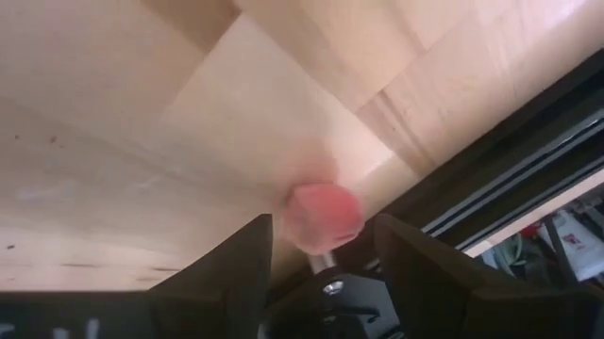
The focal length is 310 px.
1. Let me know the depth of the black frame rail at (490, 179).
About 5.6 inches.
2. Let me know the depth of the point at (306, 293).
It's 6.0 inches away.
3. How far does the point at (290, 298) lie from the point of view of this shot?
I'd say 6.2 inches.
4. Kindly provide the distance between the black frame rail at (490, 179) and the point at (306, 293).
The distance is about 4.1 inches.
